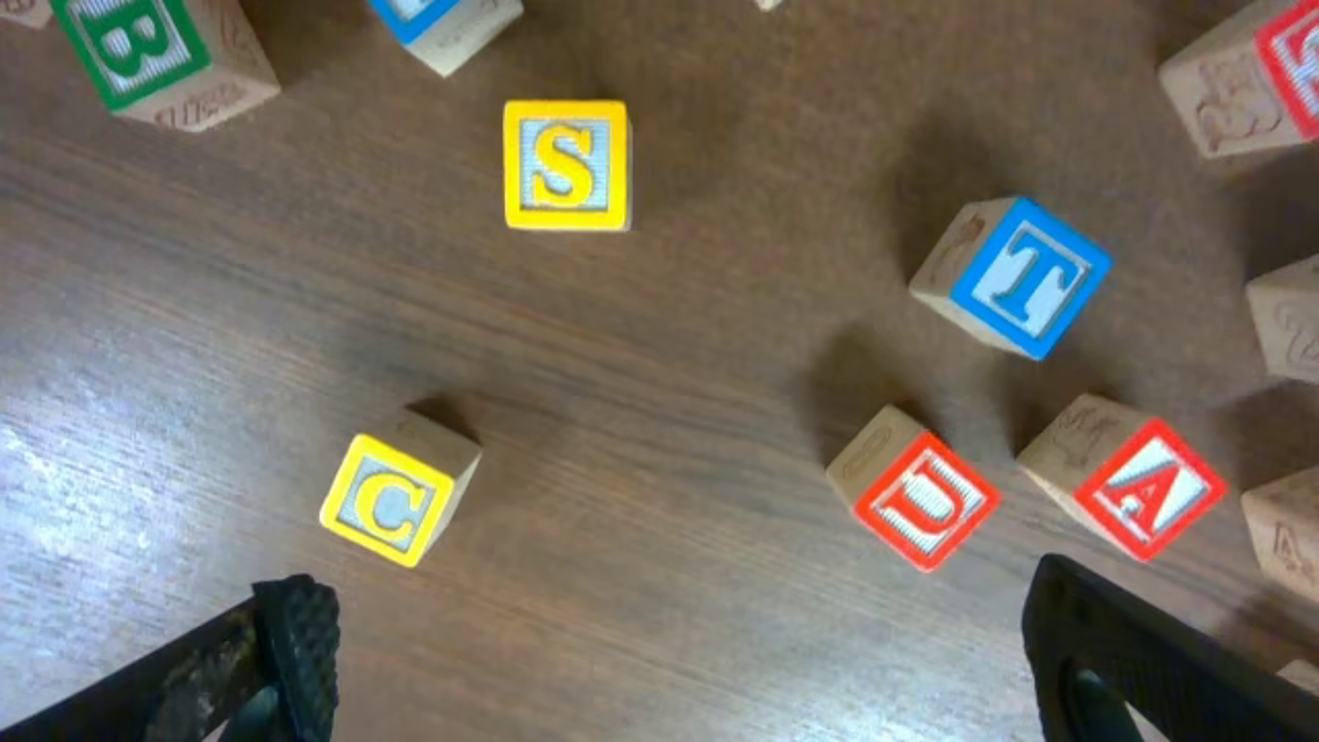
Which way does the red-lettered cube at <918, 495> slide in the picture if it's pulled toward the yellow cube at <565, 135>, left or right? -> Left.
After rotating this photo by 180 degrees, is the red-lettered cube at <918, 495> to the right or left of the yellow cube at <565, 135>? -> Left.
